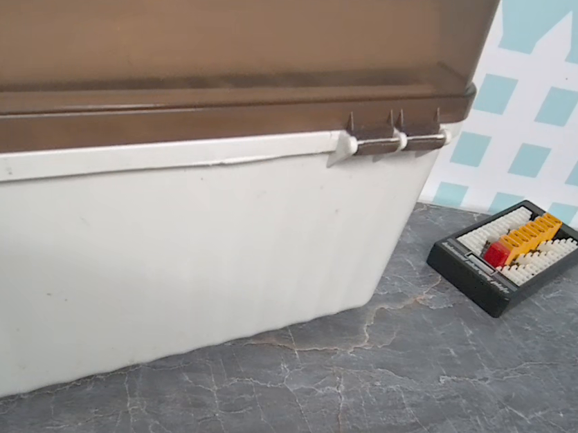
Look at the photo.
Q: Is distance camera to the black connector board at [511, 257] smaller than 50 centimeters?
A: yes
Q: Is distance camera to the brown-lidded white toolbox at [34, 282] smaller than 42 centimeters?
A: yes
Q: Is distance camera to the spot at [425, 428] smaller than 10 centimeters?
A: no
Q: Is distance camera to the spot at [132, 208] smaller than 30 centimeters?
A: yes
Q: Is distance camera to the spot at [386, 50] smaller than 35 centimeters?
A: yes
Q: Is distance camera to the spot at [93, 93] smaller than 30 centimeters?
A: yes
